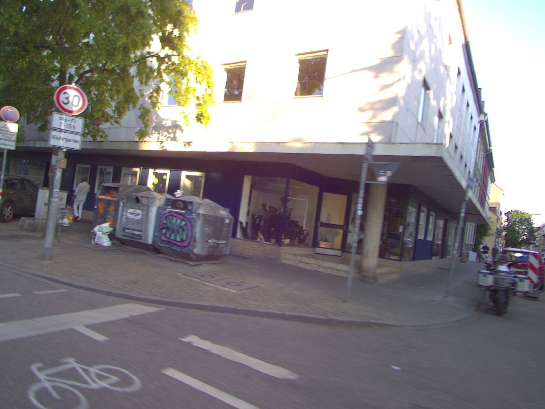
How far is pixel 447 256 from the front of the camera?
20397 millimetres

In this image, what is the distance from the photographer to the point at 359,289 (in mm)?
8544

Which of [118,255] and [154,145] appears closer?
[118,255]

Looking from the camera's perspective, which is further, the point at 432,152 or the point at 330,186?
the point at 330,186

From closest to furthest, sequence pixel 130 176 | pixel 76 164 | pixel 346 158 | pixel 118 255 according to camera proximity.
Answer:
pixel 118 255
pixel 346 158
pixel 130 176
pixel 76 164

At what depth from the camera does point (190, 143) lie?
13.1 meters

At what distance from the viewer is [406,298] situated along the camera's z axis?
8478 millimetres

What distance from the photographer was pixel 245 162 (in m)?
11.9

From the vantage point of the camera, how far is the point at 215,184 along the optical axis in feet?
40.7

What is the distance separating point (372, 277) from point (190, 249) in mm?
5130

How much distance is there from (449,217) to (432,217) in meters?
4.10

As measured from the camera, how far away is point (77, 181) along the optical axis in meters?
16.7

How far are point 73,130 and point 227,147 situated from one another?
173 inches

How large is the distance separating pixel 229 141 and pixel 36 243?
265 inches

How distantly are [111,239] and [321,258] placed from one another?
6684mm

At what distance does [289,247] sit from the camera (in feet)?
37.2

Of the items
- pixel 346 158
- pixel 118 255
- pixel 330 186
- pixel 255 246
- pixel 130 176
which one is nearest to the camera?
pixel 118 255

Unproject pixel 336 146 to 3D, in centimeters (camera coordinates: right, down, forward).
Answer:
(163, -142, 868)

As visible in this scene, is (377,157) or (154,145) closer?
(377,157)

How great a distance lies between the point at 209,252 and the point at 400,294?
16.4 feet

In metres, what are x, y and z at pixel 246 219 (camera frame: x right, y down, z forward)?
(-0.99, 0.54, 12.69)

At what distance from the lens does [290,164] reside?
11.0 metres

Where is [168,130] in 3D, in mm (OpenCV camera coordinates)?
(-4310, -2949, 13737)
